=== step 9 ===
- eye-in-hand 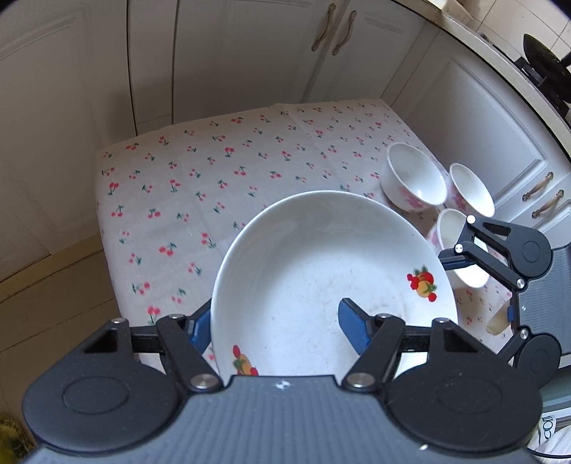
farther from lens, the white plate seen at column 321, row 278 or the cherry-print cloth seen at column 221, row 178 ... cherry-print cloth
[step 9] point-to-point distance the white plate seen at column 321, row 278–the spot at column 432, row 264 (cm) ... 9
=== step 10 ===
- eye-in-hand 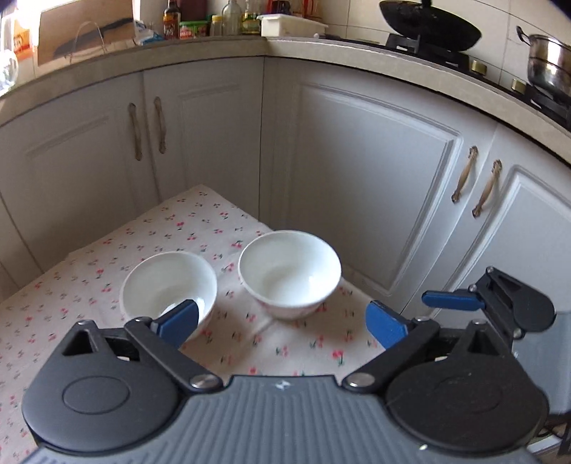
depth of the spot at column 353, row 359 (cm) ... 26
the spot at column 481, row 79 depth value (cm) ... 32
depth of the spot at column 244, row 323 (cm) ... 29
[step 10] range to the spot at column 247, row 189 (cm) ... 93
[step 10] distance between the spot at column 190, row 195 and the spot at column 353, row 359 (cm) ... 38
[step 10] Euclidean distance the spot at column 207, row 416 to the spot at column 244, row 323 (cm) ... 26
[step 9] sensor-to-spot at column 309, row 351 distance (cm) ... 15
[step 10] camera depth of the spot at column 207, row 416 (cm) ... 4
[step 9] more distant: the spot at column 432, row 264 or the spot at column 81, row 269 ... spot at column 81, row 269
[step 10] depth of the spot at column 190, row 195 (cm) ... 46
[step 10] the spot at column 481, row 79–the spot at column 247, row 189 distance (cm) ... 80
